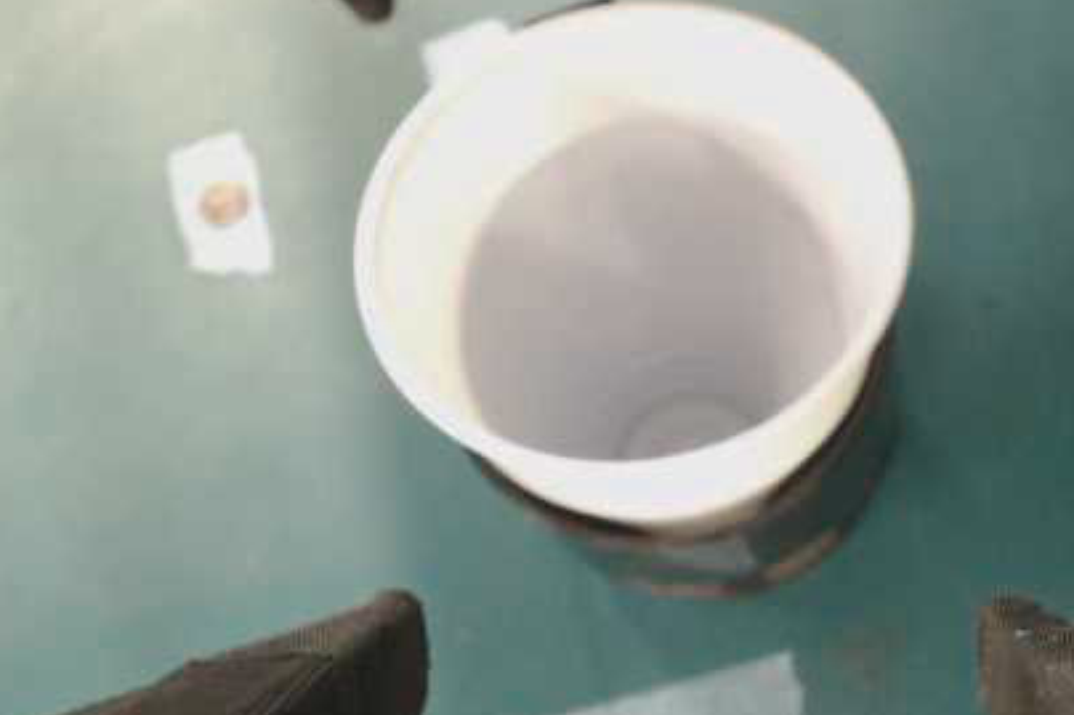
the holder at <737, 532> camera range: 0.263 m
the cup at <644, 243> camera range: 0.289 m
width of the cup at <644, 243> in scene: 0.076 m
